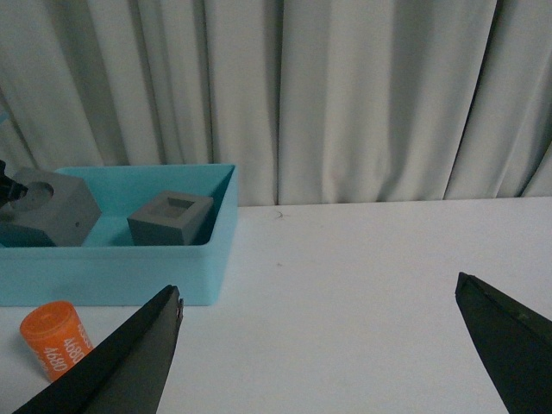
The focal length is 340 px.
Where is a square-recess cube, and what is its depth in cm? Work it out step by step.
Position in the image: (169, 220)
Opposite edges: (128, 218), (205, 218)
Apparent span = 205 − 128 = 77 px
Actual span ≈ 10.7 cm
Distance = focal length × actual span ÷ apparent span = 340 × 10.7 ÷ 77 = 47.2 cm
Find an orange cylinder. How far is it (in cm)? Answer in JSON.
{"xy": [53, 329], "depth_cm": 32.0}
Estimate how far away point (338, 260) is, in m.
0.53
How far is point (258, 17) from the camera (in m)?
0.49
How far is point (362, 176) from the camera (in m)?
0.65
